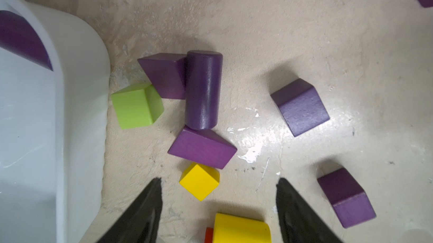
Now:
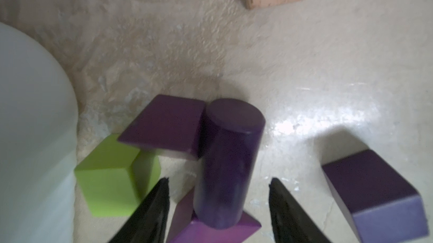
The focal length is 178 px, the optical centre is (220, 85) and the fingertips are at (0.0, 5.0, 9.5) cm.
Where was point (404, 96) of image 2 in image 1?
[311, 38]
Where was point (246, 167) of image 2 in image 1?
[215, 78]
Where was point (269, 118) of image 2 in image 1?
[230, 62]
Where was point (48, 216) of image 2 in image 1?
[93, 132]
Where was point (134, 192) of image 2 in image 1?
[148, 107]
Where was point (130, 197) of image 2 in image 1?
[146, 111]
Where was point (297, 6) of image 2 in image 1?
out of view
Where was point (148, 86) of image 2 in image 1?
[153, 49]
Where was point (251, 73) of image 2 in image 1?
[215, 33]
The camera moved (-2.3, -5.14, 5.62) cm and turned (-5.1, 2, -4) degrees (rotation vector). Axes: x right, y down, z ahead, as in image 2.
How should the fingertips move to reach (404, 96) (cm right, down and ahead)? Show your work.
Match in image 1: (311, 38)
Lens distortion: small
Without the rotation = (311, 38) rotated by (5.1, -2, 4) degrees = (309, 28)
Disparity in x = 309 - 404 = -95 px
Pixels from centre = 309 - 220 = 89 px
Depth = (focal length * move right - pixels from centre * move ahead) / disparity = (178 * (-2.3) - 89 * 5.62) / (-95) = (-409.4 - 500.18) / (-95) = -909.58 / (-95) = 9.6 cm
Right of the camera = (x - centre x) * depth / focal length = (404 - 220) * 9.6 / 178 = 9.9 cm
Down from the camera = (y - centre y) * depth / focal length = (96 - 85) * 9.6 / 178 = 0.6 cm
From the fingertips = (right, down, depth) - fingertips = (9.9, 0.6, 9.6) - (0.0, 5.0, 9.5) = (9.9, -4.4, 0.1) cm
Between the fingers? no
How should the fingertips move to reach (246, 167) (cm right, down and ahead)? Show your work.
Match in image 1: (215, 78)
Lens distortion: small
Without the rotation = (215, 78) rotated by (5.1, -2, 4) degrees = (210, 61)
Disparity in y = 61 - 167 = -106 px
Pixels from centre = 61 - 85 = -24 px
Depth = (focal length * move down - pixels from centre * move ahead) / disparity = (178 * (-5.14) - (-24) * 5.62) / (-106) = (-914.92 - (-134.88)) / (-106) = -780.04 / (-106) = 7.4 cm
Right of the camera ~ 1.1 cm
Down from the camera ~ 3.2 cm
From the fingertips = (right, down, depth) - fingertips = (1.1, 3.2, 7.4) - (0.0, 5.0, 9.5) = (1.1, -1.8, -2.1) cm
Between the fingers? no
